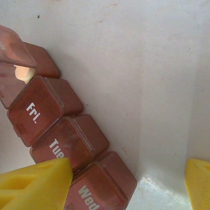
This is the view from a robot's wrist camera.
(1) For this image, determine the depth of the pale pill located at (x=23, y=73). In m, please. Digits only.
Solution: 0.094
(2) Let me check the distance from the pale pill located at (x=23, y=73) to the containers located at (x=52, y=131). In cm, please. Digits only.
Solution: 3.6
